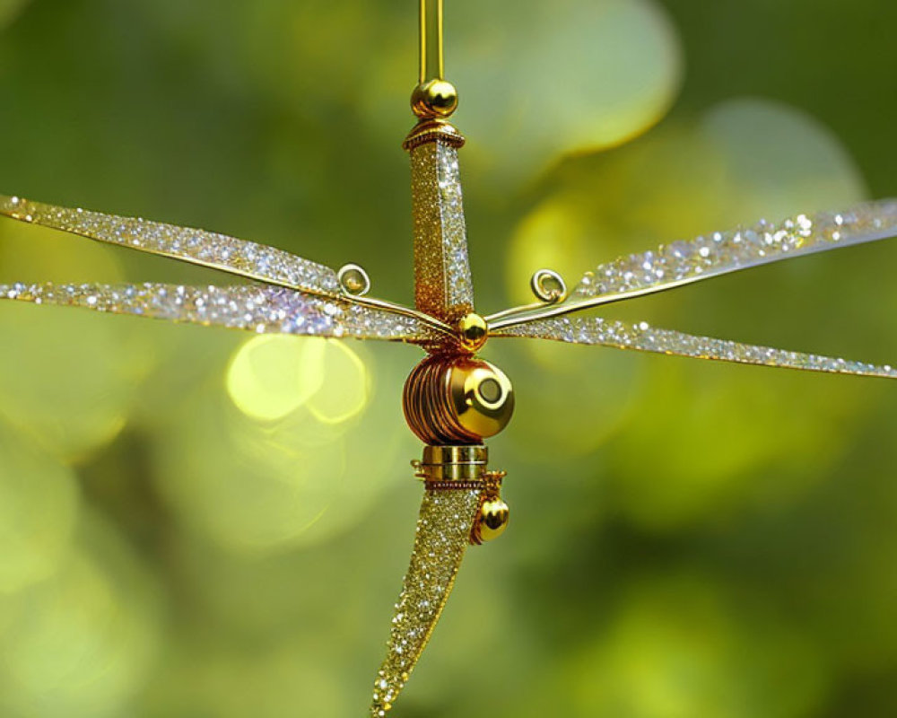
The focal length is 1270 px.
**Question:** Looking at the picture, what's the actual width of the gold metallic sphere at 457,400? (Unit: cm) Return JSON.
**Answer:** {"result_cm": 1.4}

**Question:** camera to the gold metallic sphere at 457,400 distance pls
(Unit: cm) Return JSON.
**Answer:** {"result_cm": 15.6}

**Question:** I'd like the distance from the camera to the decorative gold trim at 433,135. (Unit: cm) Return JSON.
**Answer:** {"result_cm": 16.5}

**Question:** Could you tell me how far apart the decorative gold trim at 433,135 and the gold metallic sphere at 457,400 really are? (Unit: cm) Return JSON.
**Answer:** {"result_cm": 3.5}

